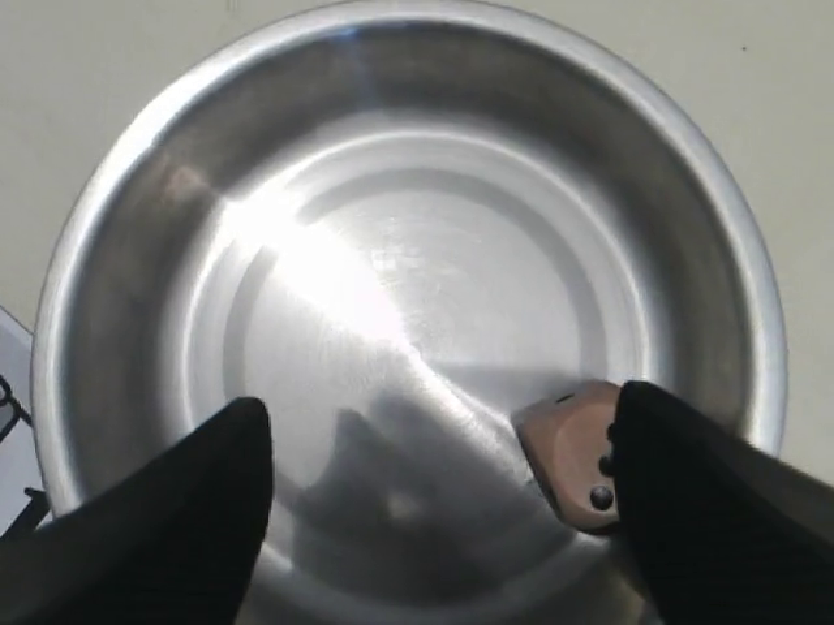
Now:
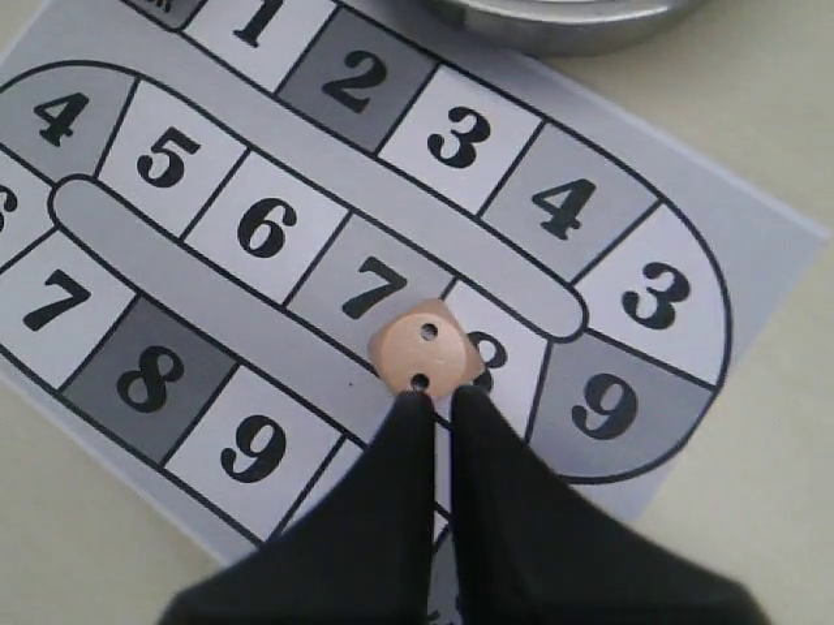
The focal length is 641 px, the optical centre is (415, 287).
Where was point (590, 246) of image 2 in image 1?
out of view
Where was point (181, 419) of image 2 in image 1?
out of view
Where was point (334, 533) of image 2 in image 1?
on the gripper
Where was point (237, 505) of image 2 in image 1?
out of view
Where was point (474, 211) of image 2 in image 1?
out of view
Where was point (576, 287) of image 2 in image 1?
out of view
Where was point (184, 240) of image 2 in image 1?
out of view
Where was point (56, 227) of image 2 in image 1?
out of view
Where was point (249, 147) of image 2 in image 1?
out of view
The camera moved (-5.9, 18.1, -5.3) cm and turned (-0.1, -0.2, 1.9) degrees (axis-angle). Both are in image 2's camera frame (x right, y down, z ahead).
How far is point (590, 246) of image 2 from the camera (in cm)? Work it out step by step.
Same point in image 1: out of view, so can't triangulate
Depth ≈ 22.9 cm
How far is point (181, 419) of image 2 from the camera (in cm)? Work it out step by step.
Same point in image 1: out of view, so can't triangulate
Depth ≈ 23.1 cm
